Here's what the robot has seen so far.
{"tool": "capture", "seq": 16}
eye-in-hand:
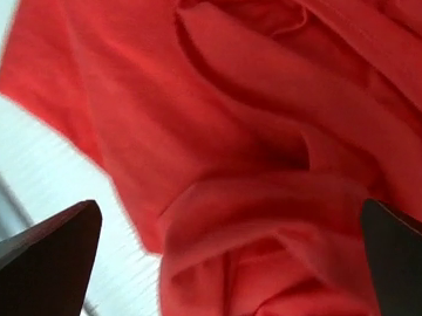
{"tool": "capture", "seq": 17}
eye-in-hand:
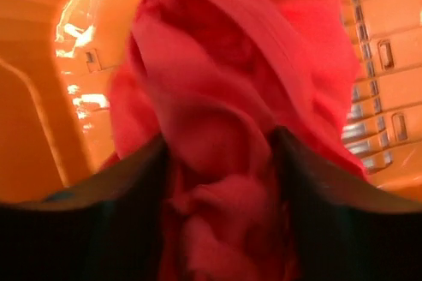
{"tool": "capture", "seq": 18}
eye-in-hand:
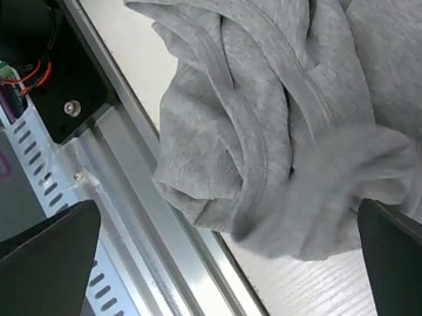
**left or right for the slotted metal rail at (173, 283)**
left

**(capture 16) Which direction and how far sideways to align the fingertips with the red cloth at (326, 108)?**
right 4 cm

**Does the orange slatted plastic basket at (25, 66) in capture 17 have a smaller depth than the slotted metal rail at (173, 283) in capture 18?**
yes

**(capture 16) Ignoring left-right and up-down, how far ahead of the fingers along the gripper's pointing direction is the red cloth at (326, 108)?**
6 cm

